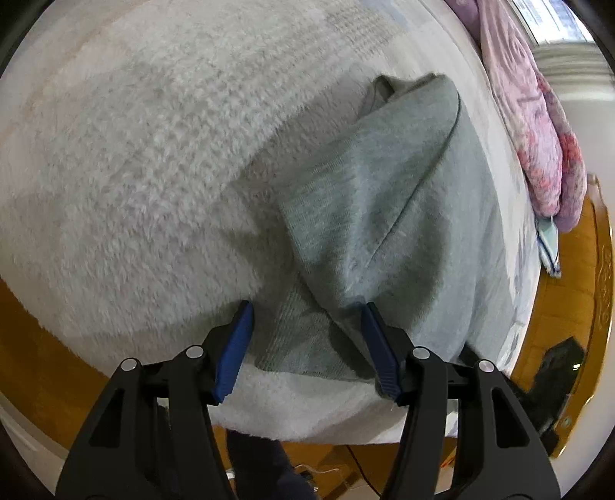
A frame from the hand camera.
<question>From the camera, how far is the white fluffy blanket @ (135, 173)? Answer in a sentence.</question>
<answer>The camera sees the white fluffy blanket @ (135, 173) at a depth of 7.5 cm.</answer>
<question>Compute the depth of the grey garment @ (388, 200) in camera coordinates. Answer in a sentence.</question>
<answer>Measured from the camera, the grey garment @ (388, 200) is 11.5 cm away.</answer>
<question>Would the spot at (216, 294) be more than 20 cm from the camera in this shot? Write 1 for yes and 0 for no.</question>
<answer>0</answer>
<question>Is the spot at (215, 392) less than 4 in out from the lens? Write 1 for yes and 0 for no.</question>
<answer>1</answer>
